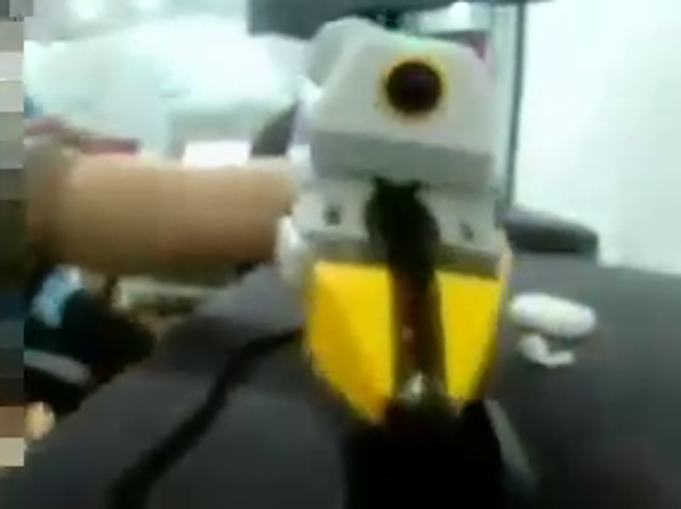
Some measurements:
<question>Guess how far the white oval charging case seen at (548, 319) is from the lens.
A: 12.6 in
B: 25.1 in
C: 6.3 in</question>
<answer>A</answer>
<question>Compute the depth of pixel (517, 429) in camera coordinates.
A: 14.0 in
B: 26.1 in
C: 7.5 in</question>
<answer>C</answer>
<question>Can you tell how far pixel (177, 86) is from the camera?
A: 244.7 in
B: 538.0 in
C: 111.3 in</question>
<answer>C</answer>
<question>Which object has the greater depth, pixel (229, 15) or pixel (653, 472)?
A: pixel (229, 15)
B: pixel (653, 472)</question>
<answer>A</answer>
<question>From pixel (177, 86), how far is the white oval charging case seen at (548, 319)?
A: 116.3 in
B: 193.2 in</question>
<answer>A</answer>
<question>For this image, determine the depth of pixel (55, 369).
A: 82.0 in
B: 21.7 in
C: 11.2 in
D: 42.2 in</question>
<answer>B</answer>
<question>Does the camera see pixel (427, 215) at a greater distance than pixel (594, 203)?
A: No
B: Yes</question>
<answer>A</answer>
